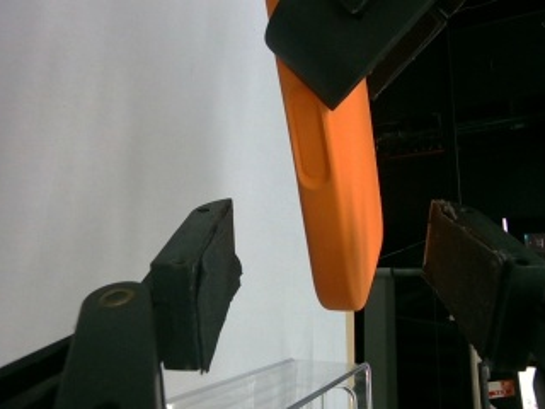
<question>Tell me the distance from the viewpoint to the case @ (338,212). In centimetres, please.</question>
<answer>9.0 cm</answer>
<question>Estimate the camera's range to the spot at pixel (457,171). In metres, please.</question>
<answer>1.091 m</answer>
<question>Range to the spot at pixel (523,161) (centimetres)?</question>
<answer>170.6 cm</answer>
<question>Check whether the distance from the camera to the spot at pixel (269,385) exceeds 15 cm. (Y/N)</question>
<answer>Y</answer>
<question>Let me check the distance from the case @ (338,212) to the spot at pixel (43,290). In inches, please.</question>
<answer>5.9 in</answer>
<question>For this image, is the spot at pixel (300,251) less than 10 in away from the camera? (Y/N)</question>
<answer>N</answer>
